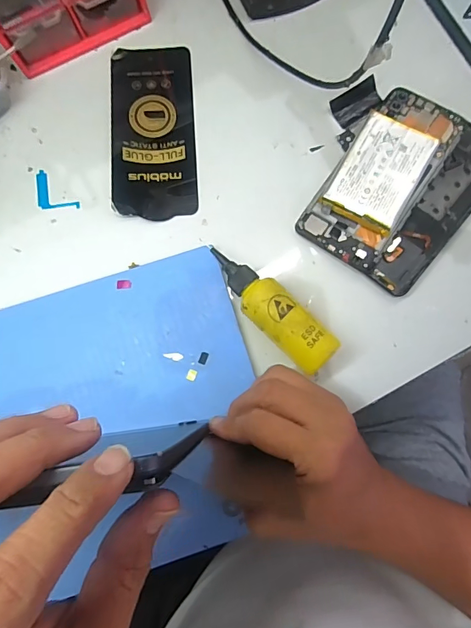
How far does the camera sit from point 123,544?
6.33 inches

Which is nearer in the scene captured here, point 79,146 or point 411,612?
point 411,612

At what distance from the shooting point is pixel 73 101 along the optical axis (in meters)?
0.38

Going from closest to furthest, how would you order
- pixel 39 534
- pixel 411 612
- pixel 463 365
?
pixel 39 534
pixel 411 612
pixel 463 365

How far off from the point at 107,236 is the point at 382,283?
0.752ft

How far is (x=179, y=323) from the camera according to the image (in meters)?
0.34

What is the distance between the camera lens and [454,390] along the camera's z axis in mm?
533

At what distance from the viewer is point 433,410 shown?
1.645ft

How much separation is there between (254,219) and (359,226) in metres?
0.09

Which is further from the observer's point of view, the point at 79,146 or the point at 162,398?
the point at 79,146

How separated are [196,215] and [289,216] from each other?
78 mm

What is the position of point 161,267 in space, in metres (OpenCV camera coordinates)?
(-0.059, -0.037, 0.341)

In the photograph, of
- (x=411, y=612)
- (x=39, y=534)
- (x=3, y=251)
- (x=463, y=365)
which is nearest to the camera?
(x=39, y=534)

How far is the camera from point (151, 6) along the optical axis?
39.2 centimetres

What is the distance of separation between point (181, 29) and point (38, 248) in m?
0.23

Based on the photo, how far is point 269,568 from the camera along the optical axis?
0.34 meters

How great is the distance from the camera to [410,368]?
326 mm

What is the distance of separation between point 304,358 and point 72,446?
18.1 centimetres

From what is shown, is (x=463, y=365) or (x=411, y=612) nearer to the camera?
(x=411, y=612)

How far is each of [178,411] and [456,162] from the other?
12.19 inches

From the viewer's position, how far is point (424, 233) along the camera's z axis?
33.8cm

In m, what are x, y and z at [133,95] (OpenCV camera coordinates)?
(-0.089, -0.191, 0.375)

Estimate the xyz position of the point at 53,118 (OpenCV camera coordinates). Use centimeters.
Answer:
(-15.8, -17.1, 37.8)
